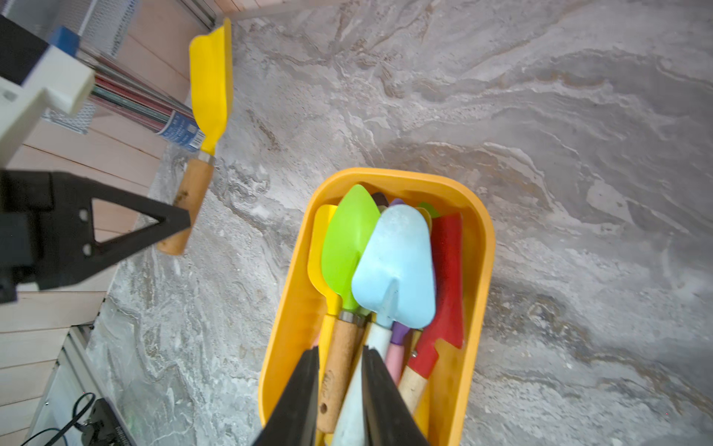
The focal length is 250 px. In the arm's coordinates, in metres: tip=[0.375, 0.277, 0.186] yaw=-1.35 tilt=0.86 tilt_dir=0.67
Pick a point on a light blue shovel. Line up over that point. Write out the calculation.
Light blue shovel: at (392, 281)
Going straight down, the gripper lands at: (412, 330)
Gap right in the image ~ -0.016 m
Gap up in the image ~ 0.036 m
Image right, in the arm's axes = (cos(yaw), sin(yaw)) = (cos(-1.35), sin(-1.35)) = (0.219, -0.976)
Image up, in the arm's axes = (-sin(yaw), cos(yaw)) = (0.976, 0.219)
Move = gap right * image right + gap up * image up = -0.016 * (0.219, -0.976) + 0.036 * (0.976, 0.219) = (0.032, 0.024) m
Goal = tip + move = (0.375, 0.277) + (0.032, 0.024) = (0.407, 0.301) m
Distance to move = sqrt(0.032**2 + 0.024**2) = 0.040 m
Lined up before moving (within 0.02 m)? 0.040 >= 0.02, so no
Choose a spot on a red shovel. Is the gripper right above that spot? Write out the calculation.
Red shovel: at (444, 329)
Going straight down, the gripper lands at: (412, 330)
Gap right in the image ~ 0.024 m
Gap up in the image ~ 0.003 m
Image right, in the arm's axes = (cos(yaw), sin(yaw)) = (cos(-1.35), sin(-1.35)) = (0.219, -0.976)
Image up, in the arm's axes = (-sin(yaw), cos(yaw)) = (0.976, 0.219)
Move = gap right * image right + gap up * image up = 0.024 * (0.219, -0.976) + 0.003 * (0.976, 0.219) = (0.008, -0.023) m
Goal = tip + move = (0.375, 0.277) + (0.008, -0.023) = (0.383, 0.254) m
Distance to move = sqrt(0.008**2 + (-0.023)**2) = 0.024 m
Lined up (within 0.02 m)? 0.024 >= 0.02, so no
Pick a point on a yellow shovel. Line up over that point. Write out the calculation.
Yellow shovel: at (211, 48)
Going straight down, the gripper lands at: (412, 330)
Gap right in the image ~ -0.131 m
Gap up in the image ~ 0.214 m
Image right, in the arm's axes = (cos(yaw), sin(yaw)) = (cos(-1.35), sin(-1.35)) = (0.219, -0.976)
Image up, in the arm's axes = (-sin(yaw), cos(yaw)) = (0.976, 0.219)
Move = gap right * image right + gap up * image up = -0.131 * (0.219, -0.976) + 0.214 * (0.976, 0.219) = (0.180, 0.175) m
Goal = tip + move = (0.375, 0.277) + (0.180, 0.175) = (0.555, 0.452) m
Distance to move = sqrt(0.180**2 + 0.175**2) = 0.251 m
Lined up before moving (within 0.02 m)? 0.251 >= 0.02, so no
